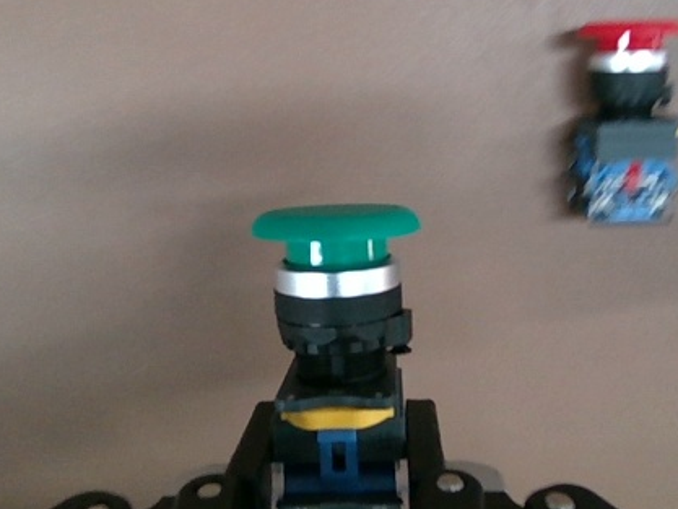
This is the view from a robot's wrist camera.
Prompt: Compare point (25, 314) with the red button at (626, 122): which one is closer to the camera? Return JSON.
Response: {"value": "red button at (626, 122)"}

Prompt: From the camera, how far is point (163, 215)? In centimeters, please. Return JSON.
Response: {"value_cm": 27.7}

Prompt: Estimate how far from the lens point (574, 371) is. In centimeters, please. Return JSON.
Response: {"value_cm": 28.5}

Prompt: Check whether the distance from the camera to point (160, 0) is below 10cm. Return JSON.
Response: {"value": false}

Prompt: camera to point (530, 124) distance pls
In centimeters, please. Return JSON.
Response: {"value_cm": 25.6}

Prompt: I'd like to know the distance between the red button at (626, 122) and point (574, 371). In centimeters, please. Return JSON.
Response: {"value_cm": 11.7}

